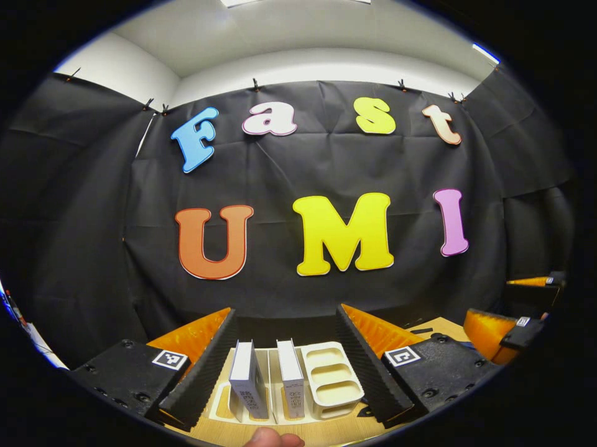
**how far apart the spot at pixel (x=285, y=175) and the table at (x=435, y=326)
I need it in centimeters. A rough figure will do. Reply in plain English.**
The estimated distance from the table at (x=435, y=326) to the spot at pixel (x=285, y=175) is 88 centimeters.

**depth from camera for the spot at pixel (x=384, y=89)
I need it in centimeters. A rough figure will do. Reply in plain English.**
From where the picture was taken, the spot at pixel (x=384, y=89) is about 63 centimeters away.

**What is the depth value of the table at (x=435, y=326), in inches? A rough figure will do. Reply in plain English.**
From the viewpoint of this photo, the table at (x=435, y=326) is 22 inches away.

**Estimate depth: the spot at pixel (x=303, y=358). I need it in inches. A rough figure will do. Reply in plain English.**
The z-distance from the camera to the spot at pixel (x=303, y=358) is 13 inches.

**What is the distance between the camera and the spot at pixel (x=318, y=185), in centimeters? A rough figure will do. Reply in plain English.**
The z-distance from the camera to the spot at pixel (x=318, y=185) is 60 centimeters.

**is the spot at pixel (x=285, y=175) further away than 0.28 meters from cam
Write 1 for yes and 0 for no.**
1

